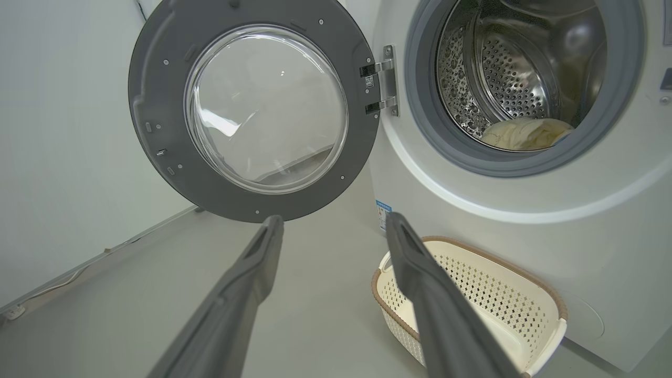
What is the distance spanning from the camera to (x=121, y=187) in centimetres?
107.1

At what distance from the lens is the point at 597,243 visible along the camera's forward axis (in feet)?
1.102

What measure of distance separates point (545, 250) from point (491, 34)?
1.615 feet

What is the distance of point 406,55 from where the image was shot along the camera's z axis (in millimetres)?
475

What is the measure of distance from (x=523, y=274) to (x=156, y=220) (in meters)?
1.368

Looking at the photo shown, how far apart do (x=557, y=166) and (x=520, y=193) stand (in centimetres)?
7.4

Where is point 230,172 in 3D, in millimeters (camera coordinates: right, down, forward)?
(-189, -27, 473)

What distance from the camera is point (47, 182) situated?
3.047 ft

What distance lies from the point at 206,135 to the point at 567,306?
26.20 inches

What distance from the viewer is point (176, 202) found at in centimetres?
120.6

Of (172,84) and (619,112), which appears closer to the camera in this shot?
(619,112)

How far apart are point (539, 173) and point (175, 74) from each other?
0.577m

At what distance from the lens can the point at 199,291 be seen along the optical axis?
0.782 meters

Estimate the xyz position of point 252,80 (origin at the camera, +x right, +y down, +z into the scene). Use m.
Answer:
(-0.131, -0.172, 0.415)

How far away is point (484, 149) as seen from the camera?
47.9 centimetres

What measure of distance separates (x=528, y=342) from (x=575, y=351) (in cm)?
8.3

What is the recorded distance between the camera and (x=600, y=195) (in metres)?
0.322

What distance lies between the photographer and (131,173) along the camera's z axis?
107.4 centimetres

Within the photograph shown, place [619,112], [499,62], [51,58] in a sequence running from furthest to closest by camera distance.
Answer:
[51,58], [499,62], [619,112]

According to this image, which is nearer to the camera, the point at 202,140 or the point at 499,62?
the point at 202,140

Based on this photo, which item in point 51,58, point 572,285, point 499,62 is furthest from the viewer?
point 51,58

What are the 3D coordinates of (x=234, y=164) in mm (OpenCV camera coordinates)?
(-177, -43, 464)

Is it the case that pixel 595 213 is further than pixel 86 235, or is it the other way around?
pixel 86 235
